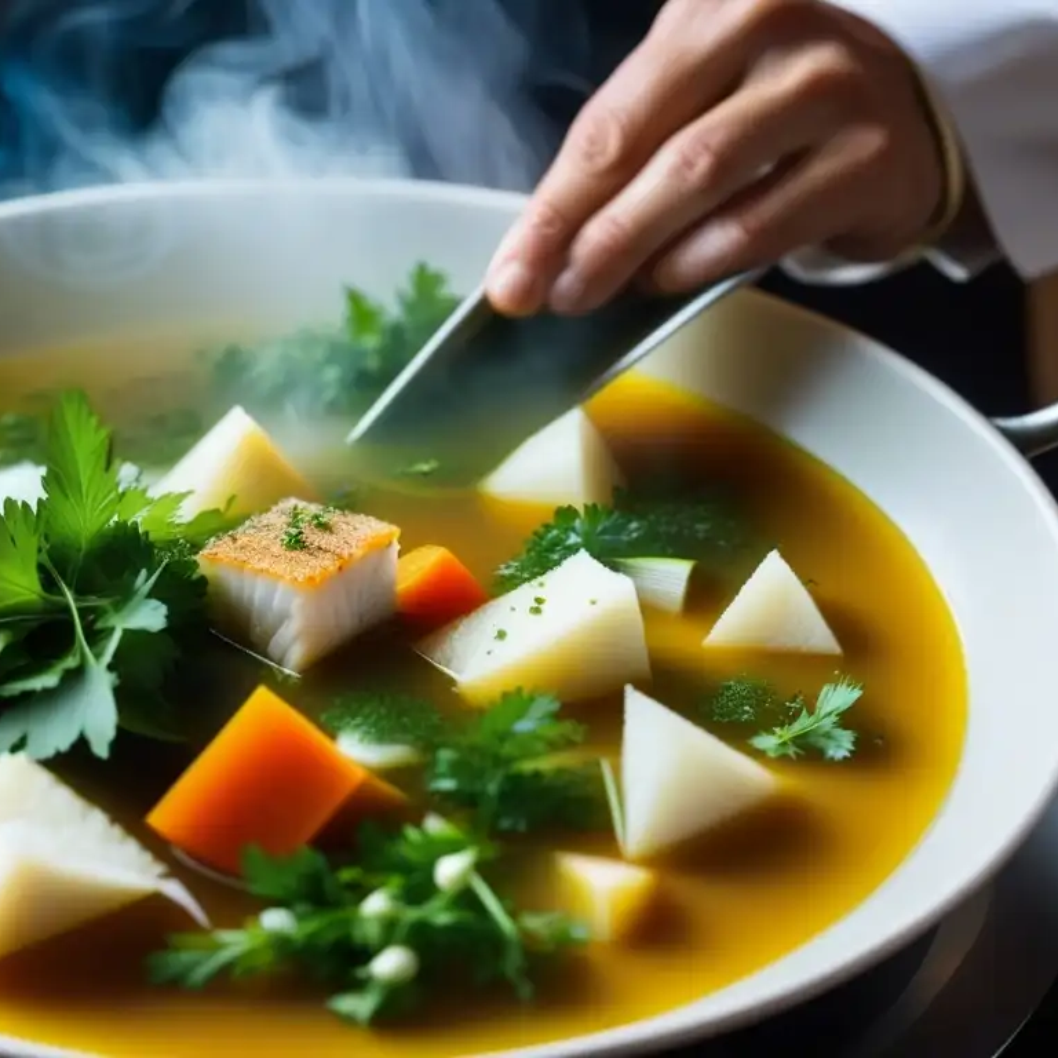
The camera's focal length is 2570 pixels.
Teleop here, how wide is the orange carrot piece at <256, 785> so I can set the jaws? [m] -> about 0.036 m
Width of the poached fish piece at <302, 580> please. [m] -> about 0.038 m
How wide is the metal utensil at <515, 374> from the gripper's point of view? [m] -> about 0.035 m
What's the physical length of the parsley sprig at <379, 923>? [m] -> about 0.075 m
